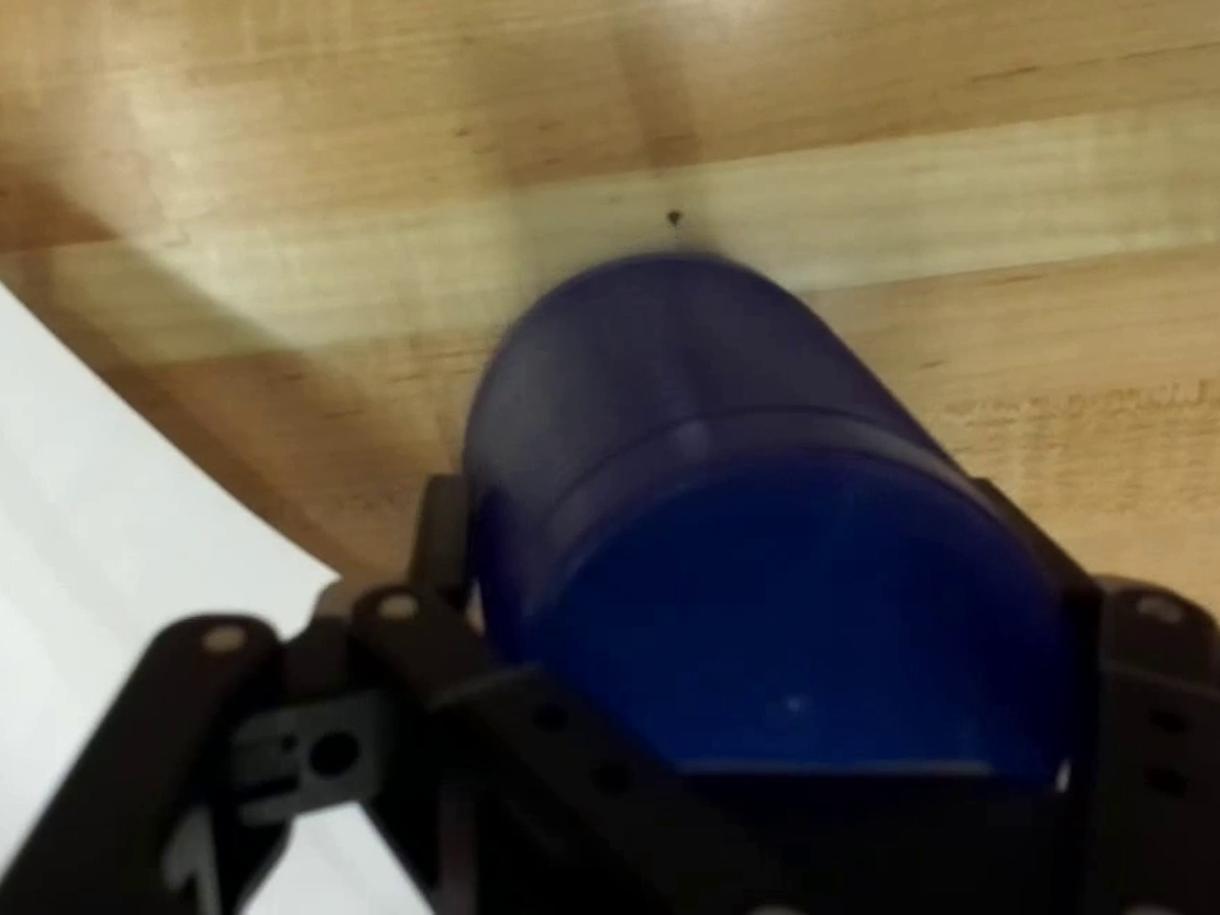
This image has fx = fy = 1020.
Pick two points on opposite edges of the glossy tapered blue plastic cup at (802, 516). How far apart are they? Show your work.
Actual size: about 7.2 cm
Edges: (475, 504), (1008, 524)
Size in the image = sqrt((1008 - 475)^2 + (524 - 504)^2) = 533 px
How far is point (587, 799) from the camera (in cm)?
8.2
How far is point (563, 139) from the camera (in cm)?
19.3
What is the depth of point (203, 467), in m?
0.216
